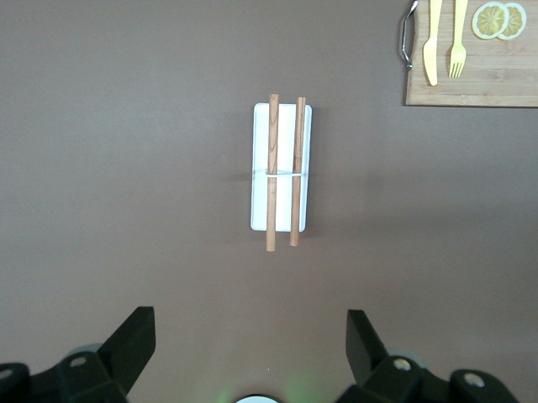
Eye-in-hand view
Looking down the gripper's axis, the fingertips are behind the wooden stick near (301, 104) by 14.0 inches.
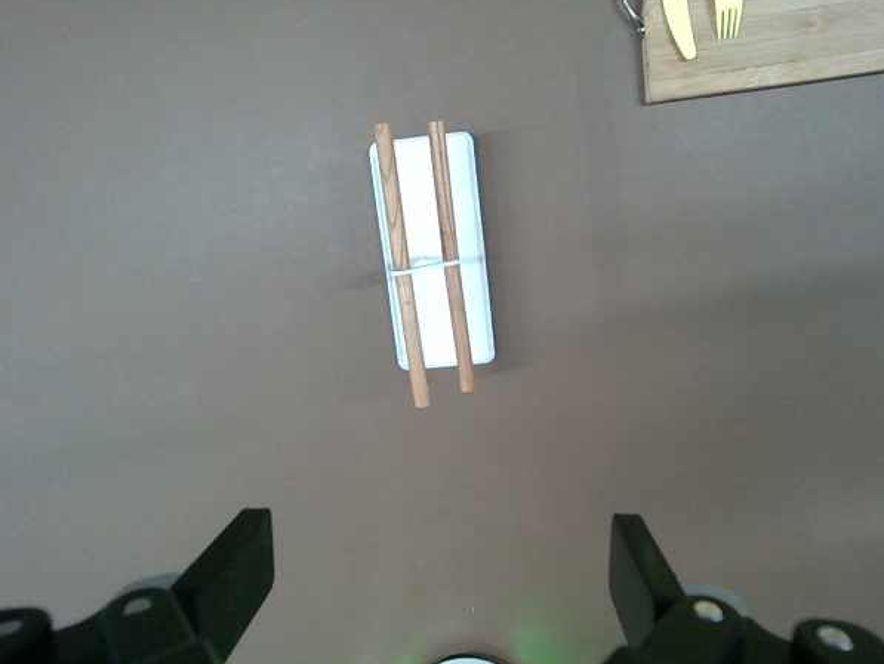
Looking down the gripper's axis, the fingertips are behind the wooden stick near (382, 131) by 12.4 inches.
